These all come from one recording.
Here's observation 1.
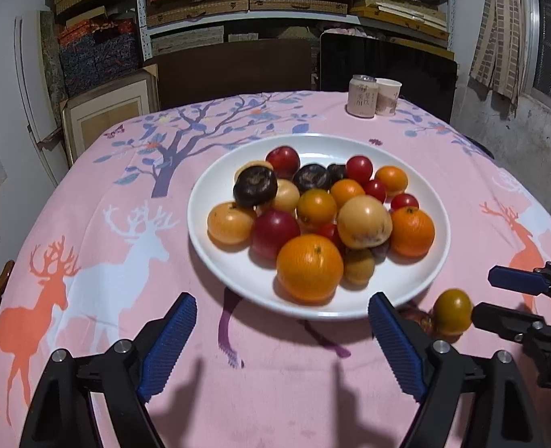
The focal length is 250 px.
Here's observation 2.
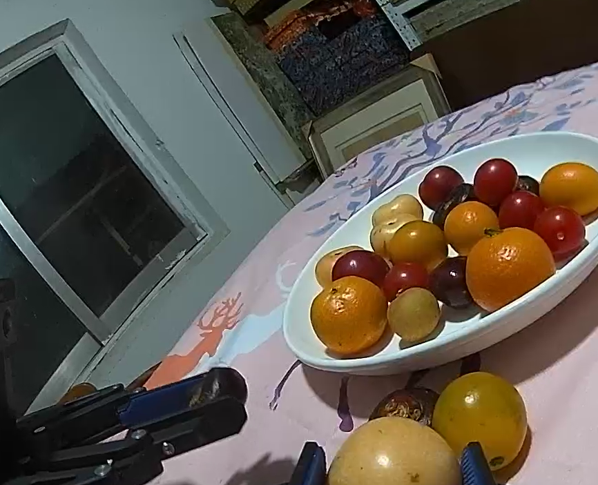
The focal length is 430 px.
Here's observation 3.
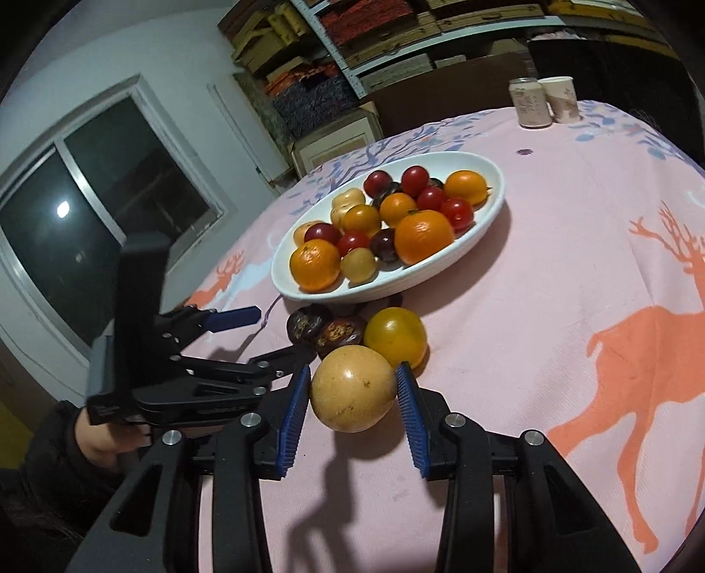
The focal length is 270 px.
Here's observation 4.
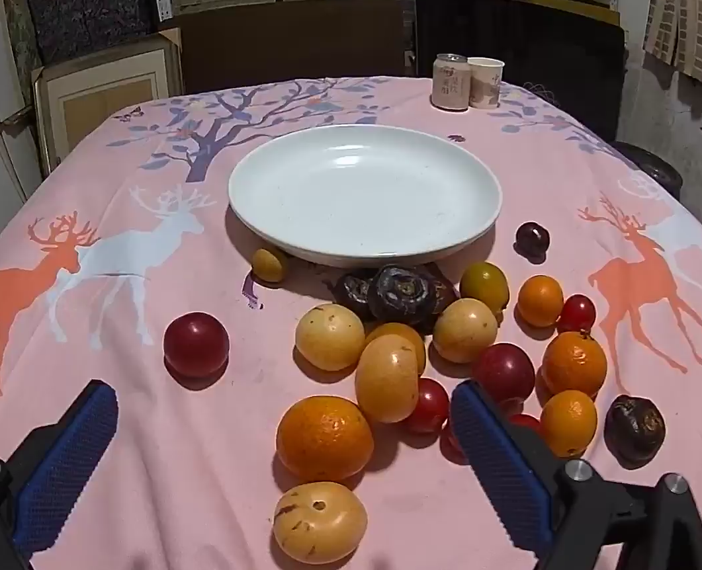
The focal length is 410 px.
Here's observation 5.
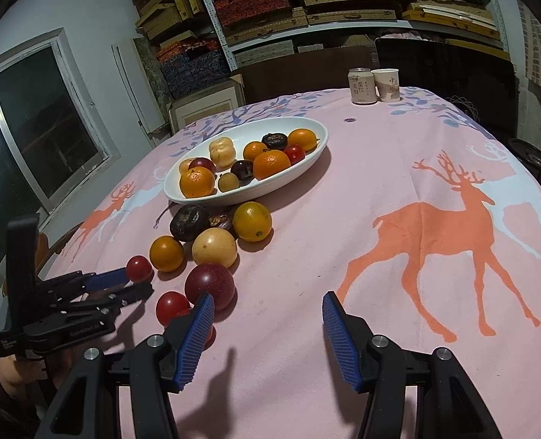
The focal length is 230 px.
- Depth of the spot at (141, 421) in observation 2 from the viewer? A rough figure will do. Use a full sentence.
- The camera depth at the spot at (141, 421) in observation 2 is 20 cm.
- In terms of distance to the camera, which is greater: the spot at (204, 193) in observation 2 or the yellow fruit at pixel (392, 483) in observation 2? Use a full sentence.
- Between the spot at (204, 193) in observation 2 and the yellow fruit at pixel (392, 483) in observation 2, the greater distance from the camera belongs to the spot at (204, 193) in observation 2.
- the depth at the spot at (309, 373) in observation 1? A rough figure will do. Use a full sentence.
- In camera coordinates, the spot at (309, 373) in observation 1 has a depth of 14 cm.
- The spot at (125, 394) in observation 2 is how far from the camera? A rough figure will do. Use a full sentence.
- From the look of it, the spot at (125, 394) in observation 2 is 22 cm from the camera.
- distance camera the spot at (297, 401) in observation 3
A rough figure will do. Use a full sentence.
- Relative to the camera, the spot at (297, 401) in observation 3 sits at a depth of 9 cm.
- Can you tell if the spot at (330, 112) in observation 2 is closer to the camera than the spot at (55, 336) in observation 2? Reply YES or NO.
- NO.
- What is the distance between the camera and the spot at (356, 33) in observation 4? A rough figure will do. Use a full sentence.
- The camera sees the spot at (356, 33) in observation 4 at a depth of 128 cm.
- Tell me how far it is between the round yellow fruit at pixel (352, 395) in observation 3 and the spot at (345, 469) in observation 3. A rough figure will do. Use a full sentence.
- From the round yellow fruit at pixel (352, 395) in observation 3 to the spot at (345, 469) in observation 3 it is 6 cm.
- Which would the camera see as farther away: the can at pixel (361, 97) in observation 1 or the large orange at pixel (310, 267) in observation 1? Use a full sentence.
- Checking the can at pixel (361, 97) in observation 1 against the large orange at pixel (310, 267) in observation 1, the farther from the camera turns out to be the can.
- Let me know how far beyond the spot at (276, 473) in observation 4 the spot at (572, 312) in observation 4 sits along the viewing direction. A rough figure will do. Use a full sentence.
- Behind the spot at (276, 473) in observation 4, at a greater camera distance, sits the spot at (572, 312) in observation 4, by 7 cm.
